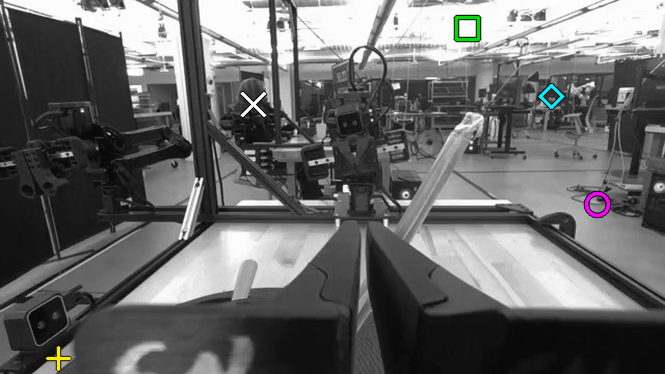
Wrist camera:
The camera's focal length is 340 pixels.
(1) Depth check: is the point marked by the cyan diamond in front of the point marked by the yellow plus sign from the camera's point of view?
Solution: no
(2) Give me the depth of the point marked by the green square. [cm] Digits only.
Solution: 430
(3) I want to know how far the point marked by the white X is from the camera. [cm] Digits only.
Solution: 277
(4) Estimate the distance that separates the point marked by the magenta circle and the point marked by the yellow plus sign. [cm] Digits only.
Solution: 413
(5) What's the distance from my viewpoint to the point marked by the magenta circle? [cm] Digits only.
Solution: 328
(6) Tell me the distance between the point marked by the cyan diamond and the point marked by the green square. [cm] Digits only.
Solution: 152
